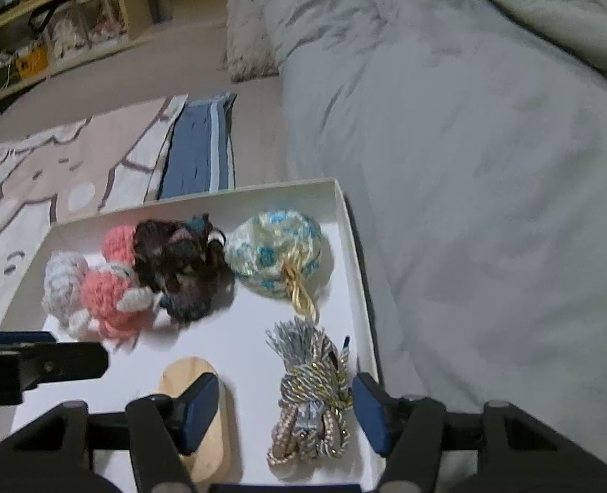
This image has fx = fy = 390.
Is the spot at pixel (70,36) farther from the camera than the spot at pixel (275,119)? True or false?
true
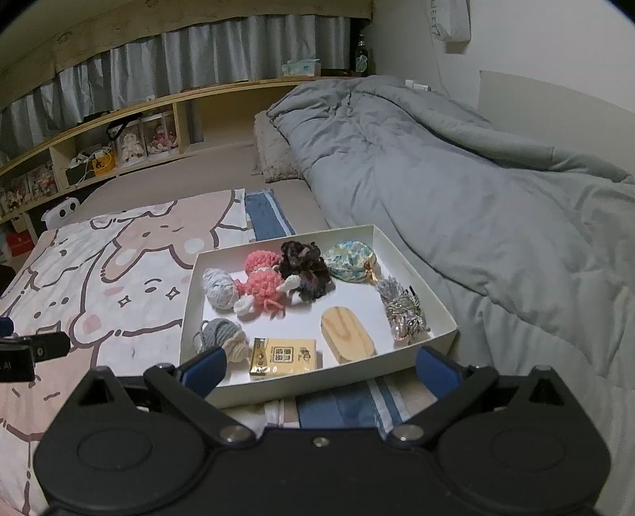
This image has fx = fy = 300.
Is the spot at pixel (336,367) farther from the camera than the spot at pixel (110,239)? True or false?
false
